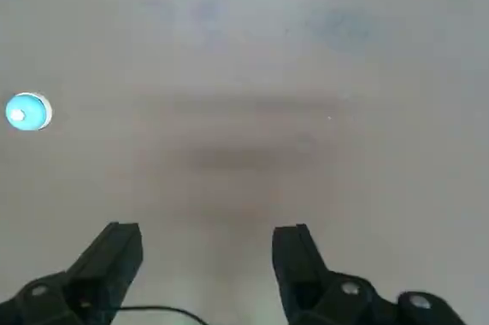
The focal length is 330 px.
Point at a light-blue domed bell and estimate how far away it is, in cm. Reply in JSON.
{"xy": [34, 114], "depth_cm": 51.9}
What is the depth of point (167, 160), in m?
0.566
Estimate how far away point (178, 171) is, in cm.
57.2
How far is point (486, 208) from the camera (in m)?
0.586
